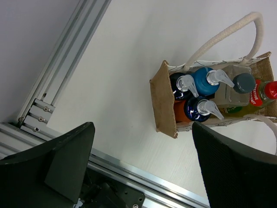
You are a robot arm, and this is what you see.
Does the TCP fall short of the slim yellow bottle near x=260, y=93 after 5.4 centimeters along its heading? Yes.
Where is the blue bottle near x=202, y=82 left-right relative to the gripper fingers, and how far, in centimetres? Right by 11.6 centimeters.
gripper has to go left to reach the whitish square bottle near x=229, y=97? No.
